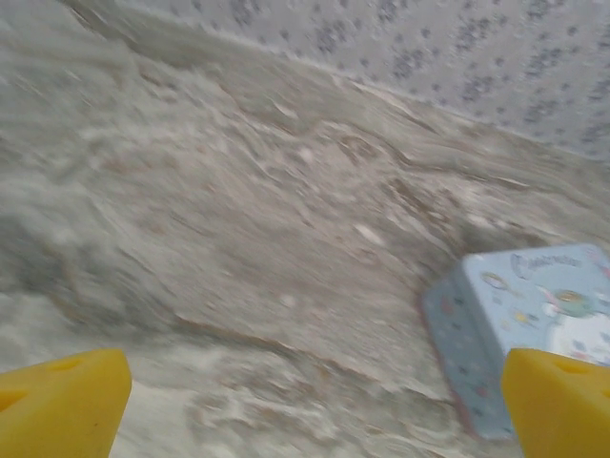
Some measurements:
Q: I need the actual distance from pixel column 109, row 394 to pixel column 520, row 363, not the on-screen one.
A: Straight line: 0.096 m.
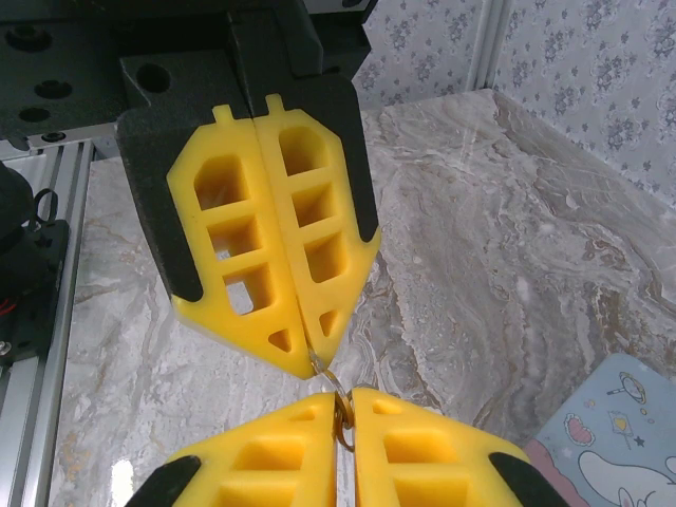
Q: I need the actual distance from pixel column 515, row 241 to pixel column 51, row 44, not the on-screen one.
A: Straight line: 0.481 m.
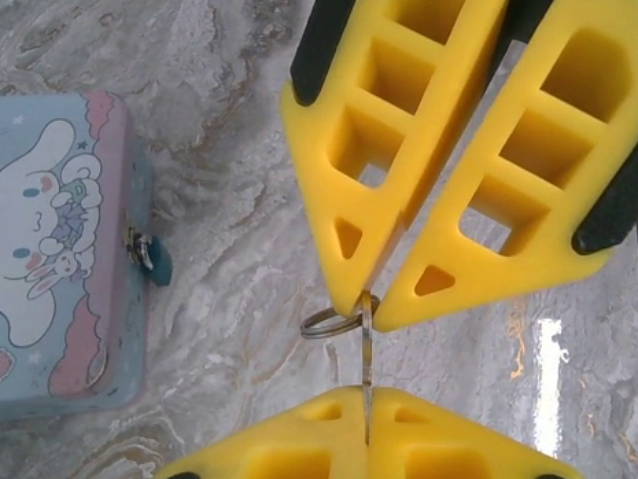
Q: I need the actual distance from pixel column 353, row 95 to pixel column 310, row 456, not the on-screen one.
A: Straight line: 0.054 m.
